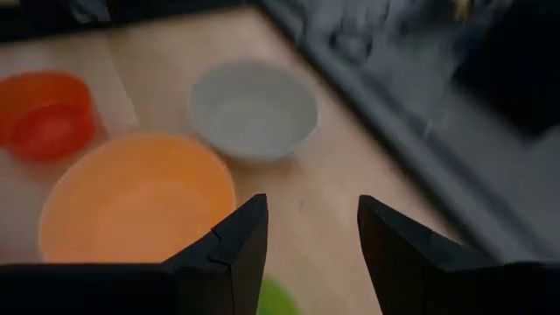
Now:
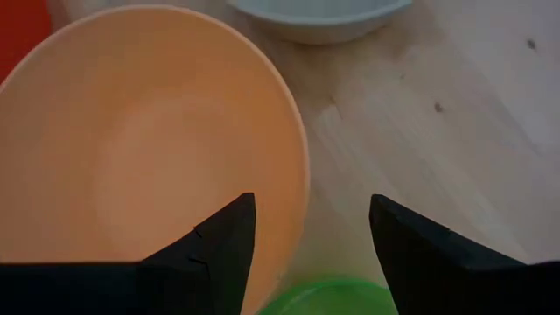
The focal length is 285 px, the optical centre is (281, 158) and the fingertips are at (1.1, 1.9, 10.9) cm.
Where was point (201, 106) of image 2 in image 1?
[179, 188]
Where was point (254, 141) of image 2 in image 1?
[207, 210]
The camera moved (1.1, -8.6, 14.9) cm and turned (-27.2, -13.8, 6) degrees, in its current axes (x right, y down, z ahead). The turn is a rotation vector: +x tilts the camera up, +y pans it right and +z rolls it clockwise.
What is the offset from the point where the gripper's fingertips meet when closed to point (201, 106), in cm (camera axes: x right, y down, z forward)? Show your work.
Same point in image 1: (179, 188)
Lens distortion: small
With the camera's turn undone = (179, 188) rotated by (27.2, 13.8, -6) degrees = (245, 57)
Disparity in y = 57 - 106 = -49 px
Pixels from centre = 57 - 158 = -101 px
Depth = (focal length × move down - pixels from centre × move ahead) / disparity = (285 × (-8.6) - (-101) × 14.9) / (-49) = (-2451 - (-1504.9)) / (-49) = -946.1 / (-49) = 19.3 cm
Right of the camera = (x - centre x) × depth / focal length = (201 - 281) × 19.3 / 285 = -5.4 cm
Down from the camera = (y - centre y) × depth / focal length = (106 - 158) × 19.3 / 285 = -3.5 cm
Offset = (right, down, depth) - fingertips = (-5.4, -3.5, 19.3) - (1.1, 1.9, 10.9) = (-6.5, -5.4, 8.4) cm
Between the fingers? no
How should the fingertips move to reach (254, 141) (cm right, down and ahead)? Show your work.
Same point in image 1: (207, 210)
Lens distortion: small
With the camera's turn undone = (207, 210) rotated by (27.2, 13.8, -6) degrees = (276, 76)
Disparity in y = 76 - 141 = -65 px
Pixels from centre = 76 - 158 = -82 px
Depth = (focal length × move down - pixels from centre × move ahead) / disparity = (285 × (-8.6) - (-82) × 14.9) / (-65) = (-2451 - (-1221.8)) / (-65) = -1229.2 / (-65) = 18.9 cm
Right of the camera = (x - centre x) × depth / focal length = (254 - 281) × 18.9 / 285 = -1.8 cm
Down from the camera = (y - centre y) × depth / focal length = (141 - 158) × 18.9 / 285 = -1.1 cm
Offset = (right, down, depth) - fingertips = (-1.8, -1.1, 18.9) - (1.1, 1.9, 10.9) = (-2.9, -3.0, 8.0) cm
Between the fingers? no
